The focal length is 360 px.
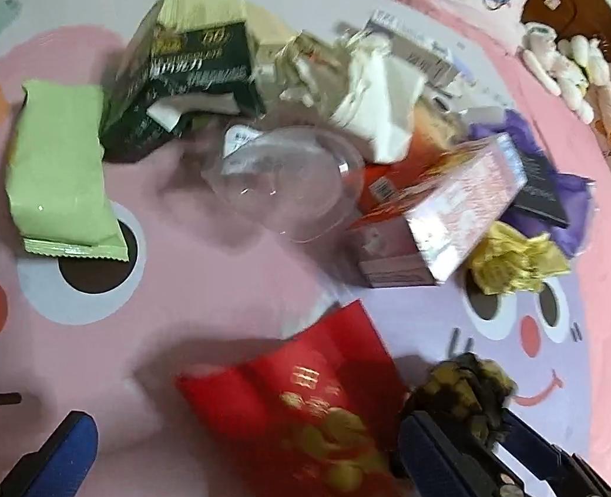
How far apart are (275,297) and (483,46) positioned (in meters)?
0.562

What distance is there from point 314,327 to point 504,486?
4.81 inches

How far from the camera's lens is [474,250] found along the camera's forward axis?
0.221m

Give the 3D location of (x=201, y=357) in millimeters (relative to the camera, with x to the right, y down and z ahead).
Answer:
(-47, 49, 154)

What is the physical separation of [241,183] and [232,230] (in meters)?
0.032

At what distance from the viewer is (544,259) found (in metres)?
0.208

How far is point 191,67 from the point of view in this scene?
0.148 meters

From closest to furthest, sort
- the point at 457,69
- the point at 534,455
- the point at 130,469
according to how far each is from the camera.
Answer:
1. the point at 130,469
2. the point at 534,455
3. the point at 457,69

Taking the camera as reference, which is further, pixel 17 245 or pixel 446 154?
pixel 446 154

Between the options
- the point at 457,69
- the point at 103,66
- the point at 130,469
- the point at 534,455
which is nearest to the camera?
the point at 130,469

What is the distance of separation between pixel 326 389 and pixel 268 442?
0.028 m

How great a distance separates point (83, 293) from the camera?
145mm

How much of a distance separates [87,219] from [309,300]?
11.5 cm

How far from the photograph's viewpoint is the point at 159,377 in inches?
5.67

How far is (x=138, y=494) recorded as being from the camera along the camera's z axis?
0.392 ft

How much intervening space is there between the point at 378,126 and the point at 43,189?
0.165 metres

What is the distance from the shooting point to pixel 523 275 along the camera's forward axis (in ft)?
0.671

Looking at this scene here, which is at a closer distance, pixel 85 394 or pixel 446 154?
pixel 85 394

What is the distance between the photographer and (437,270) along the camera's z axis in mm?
159

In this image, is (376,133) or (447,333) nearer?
(376,133)

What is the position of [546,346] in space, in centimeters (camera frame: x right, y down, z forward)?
(20.9, 6.9, 25.1)

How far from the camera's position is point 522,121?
27.8 centimetres

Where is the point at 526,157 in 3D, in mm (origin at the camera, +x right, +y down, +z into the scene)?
(186, -82, 256)
